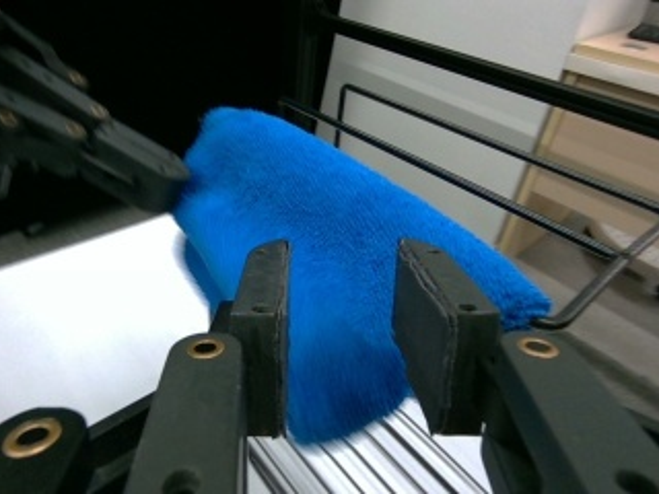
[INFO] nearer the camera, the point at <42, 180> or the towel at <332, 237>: The towel at <332, 237>.
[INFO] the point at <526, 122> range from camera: 1.3 metres.
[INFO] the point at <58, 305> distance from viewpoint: 0.5 metres.
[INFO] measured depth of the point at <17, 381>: 0.4 metres.
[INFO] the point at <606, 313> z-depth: 1.5 metres.
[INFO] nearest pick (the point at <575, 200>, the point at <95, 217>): The point at <575, 200>.
